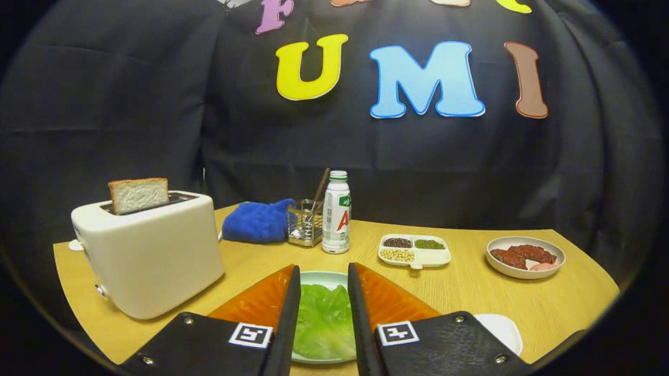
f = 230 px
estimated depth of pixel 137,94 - 24.9 in
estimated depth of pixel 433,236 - 23.4 in
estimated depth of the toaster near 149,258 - 7.6 in
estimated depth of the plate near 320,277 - 13.6 in
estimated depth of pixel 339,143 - 29.5 in
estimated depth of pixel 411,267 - 16.0 in
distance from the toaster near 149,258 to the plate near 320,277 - 10.0 in
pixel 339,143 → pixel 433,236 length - 17.4 in
